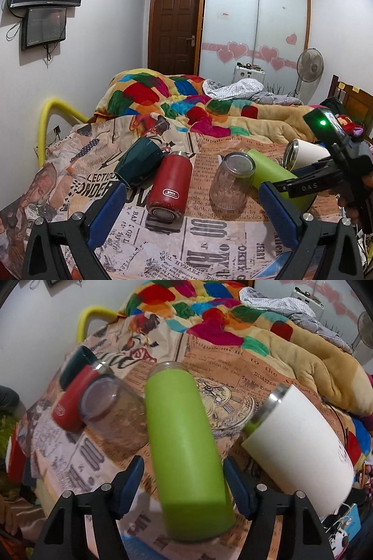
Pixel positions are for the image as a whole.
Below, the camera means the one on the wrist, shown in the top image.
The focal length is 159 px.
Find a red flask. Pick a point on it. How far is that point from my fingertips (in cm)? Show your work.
Where the fingertips would meet: at (191, 179), depth ≈ 13.1 cm
Red flask: at (171, 183), depth ≈ 23.1 cm
Ahead = object depth - fingertip depth = 23.1 - 13.1 = 10.0 cm
Right of the fingertips ≈ -3.0 cm
Down from the fingertips ≈ 3.4 cm
Straight-line distance = √(ahead² + right² + down²) = √(10.0² + (-3.0)² + 3.4²) = 11.0 cm
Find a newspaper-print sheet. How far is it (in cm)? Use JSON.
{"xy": [218, 260], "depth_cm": 17.7}
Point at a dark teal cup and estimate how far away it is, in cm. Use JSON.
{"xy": [138, 162], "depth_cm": 26.6}
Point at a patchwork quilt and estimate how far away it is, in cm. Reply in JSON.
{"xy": [166, 95], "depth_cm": 81.8}
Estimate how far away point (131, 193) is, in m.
0.271
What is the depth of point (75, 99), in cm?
112.6
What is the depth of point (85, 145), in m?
0.498
